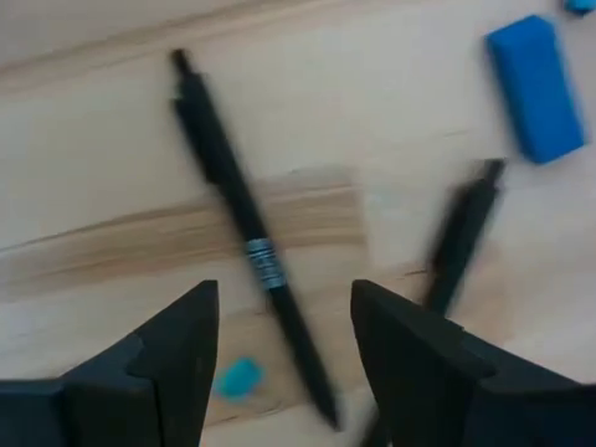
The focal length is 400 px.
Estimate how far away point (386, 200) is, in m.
0.147
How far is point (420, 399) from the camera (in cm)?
7.1
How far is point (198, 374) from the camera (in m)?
0.081
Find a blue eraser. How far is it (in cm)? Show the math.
Location: (523, 44)
Endpoints: (505, 98), (568, 81)
Apparent size = √((568 - 505)² + (98 - 81)²) = 65 px
Physical size ≈ 2.1 cm
Distance from the camera = focal length · physical size / apparent size = 400 · 2.1 / 65 = 12.9 cm
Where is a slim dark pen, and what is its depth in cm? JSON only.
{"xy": [194, 109], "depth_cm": 13.4}
